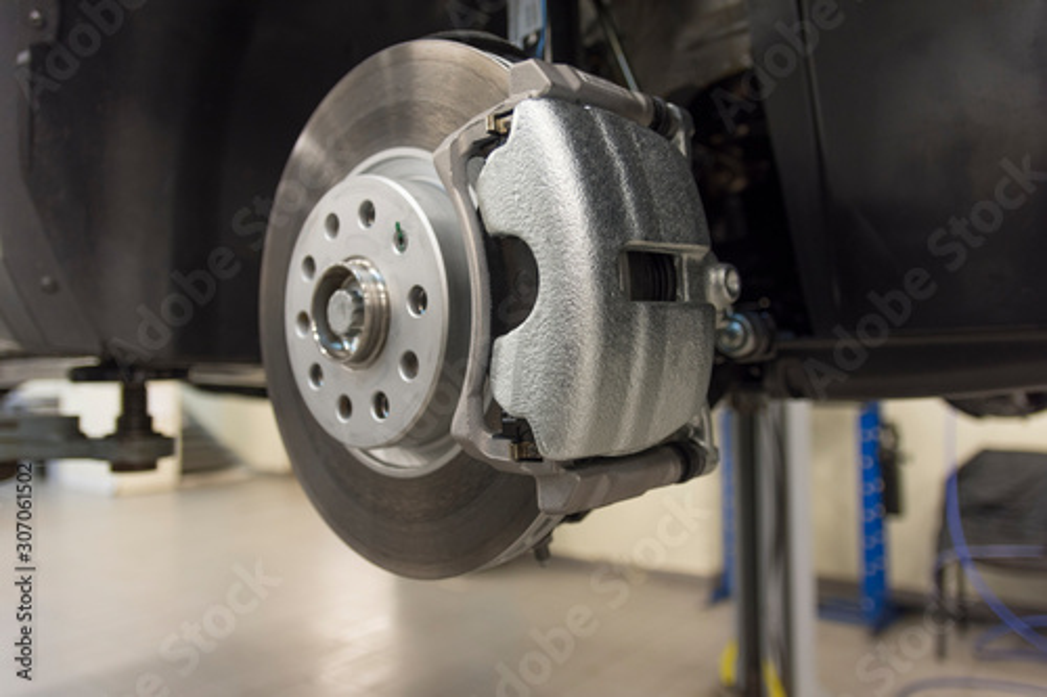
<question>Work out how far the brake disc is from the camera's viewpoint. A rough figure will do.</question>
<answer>around 57 centimetres</answer>
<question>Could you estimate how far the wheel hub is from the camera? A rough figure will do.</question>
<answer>around 57 centimetres</answer>
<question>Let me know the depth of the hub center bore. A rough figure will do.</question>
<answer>around 57 centimetres</answer>
